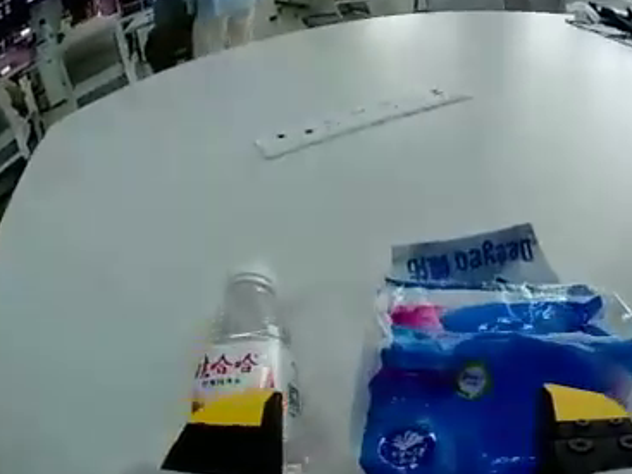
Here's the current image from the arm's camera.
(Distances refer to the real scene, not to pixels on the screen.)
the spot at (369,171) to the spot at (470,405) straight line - 250 millimeters
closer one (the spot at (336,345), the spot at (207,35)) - the spot at (336,345)
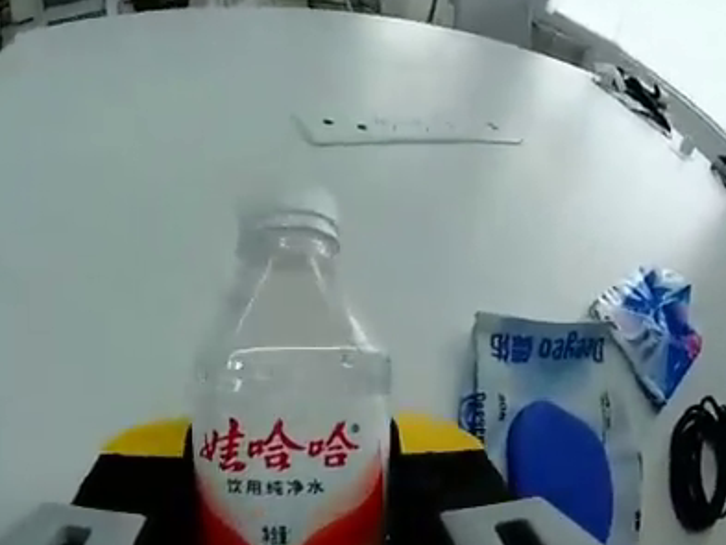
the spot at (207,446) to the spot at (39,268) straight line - 198 millimeters
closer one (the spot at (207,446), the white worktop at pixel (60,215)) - the spot at (207,446)
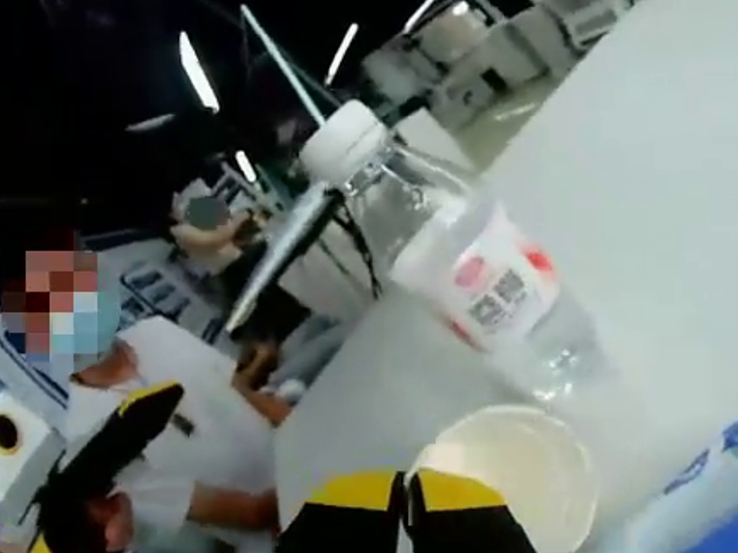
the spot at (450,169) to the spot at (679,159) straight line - 224 millimeters
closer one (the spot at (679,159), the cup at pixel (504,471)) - the cup at pixel (504,471)
